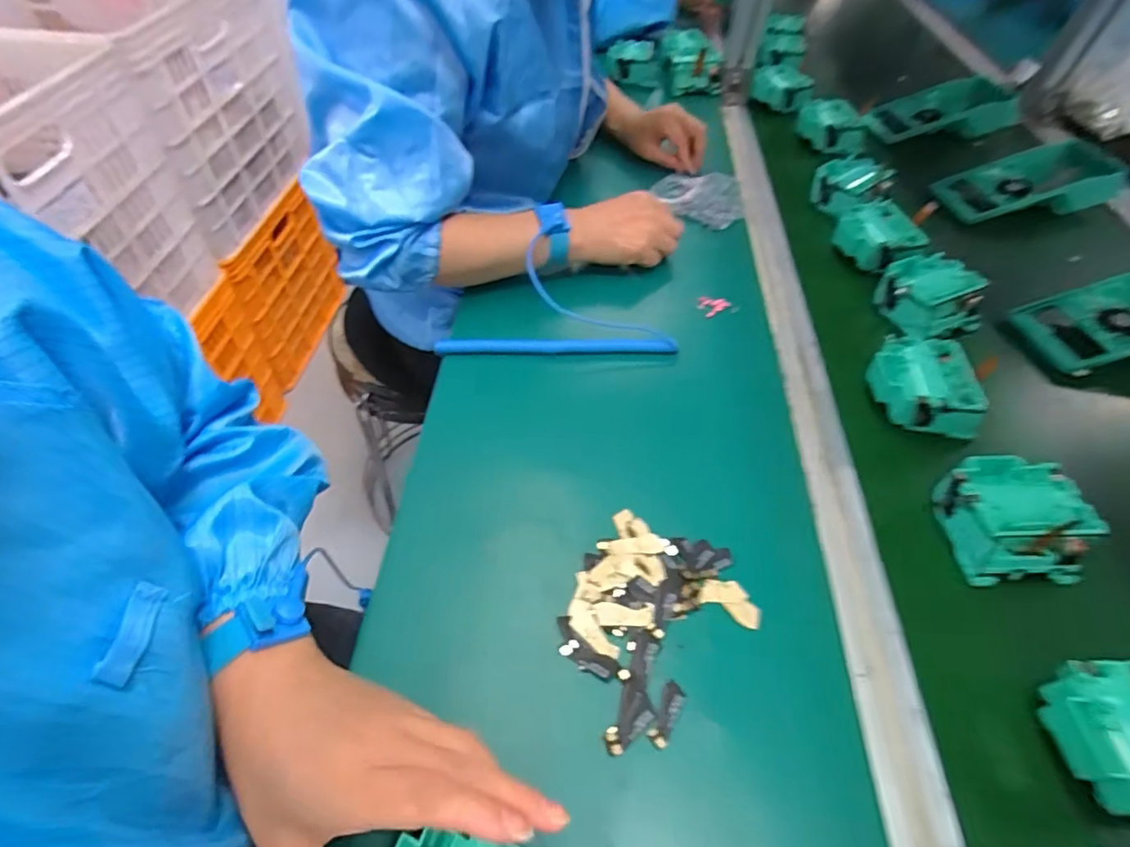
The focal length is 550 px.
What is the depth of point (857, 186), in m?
0.631
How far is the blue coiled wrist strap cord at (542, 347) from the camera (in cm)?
49.3
